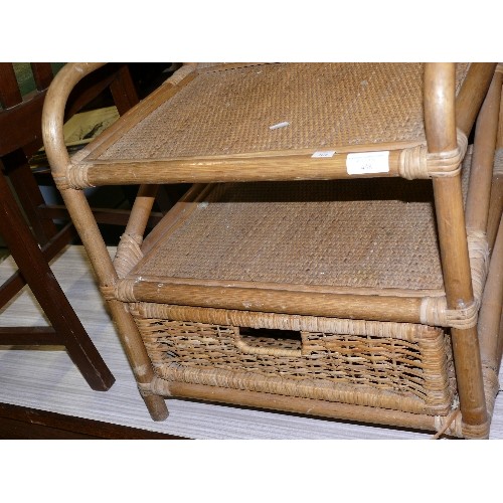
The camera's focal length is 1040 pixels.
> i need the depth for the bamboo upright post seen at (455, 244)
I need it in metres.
1.10
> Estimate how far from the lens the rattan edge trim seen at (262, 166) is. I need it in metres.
1.13
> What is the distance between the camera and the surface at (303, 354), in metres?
1.28
